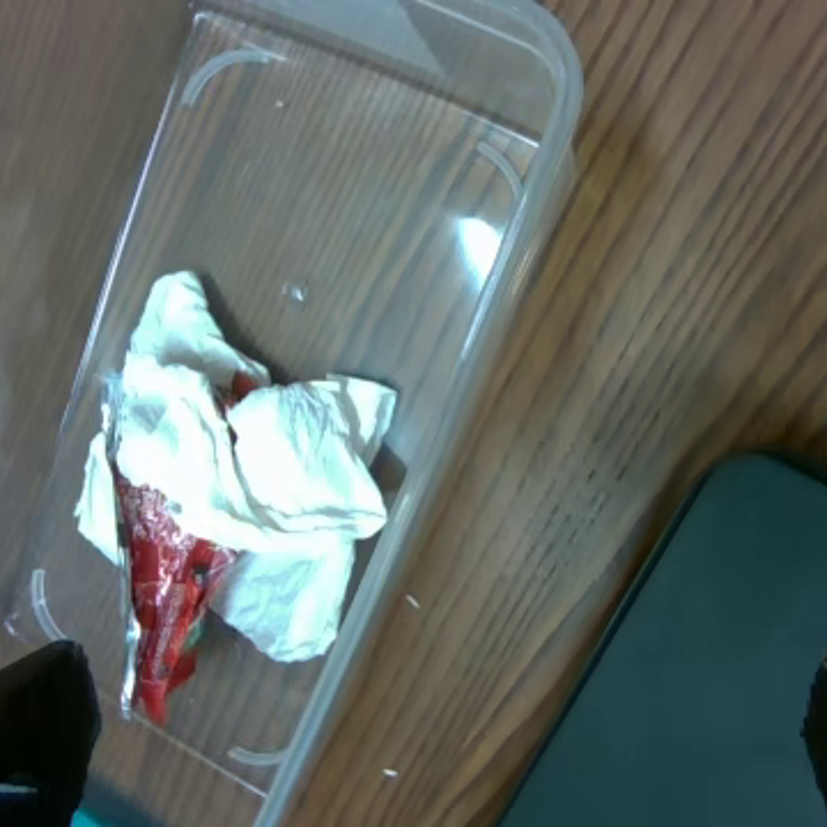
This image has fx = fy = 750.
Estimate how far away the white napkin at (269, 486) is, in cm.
27.2
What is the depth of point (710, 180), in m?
0.24
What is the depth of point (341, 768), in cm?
31.0
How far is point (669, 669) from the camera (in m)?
0.26
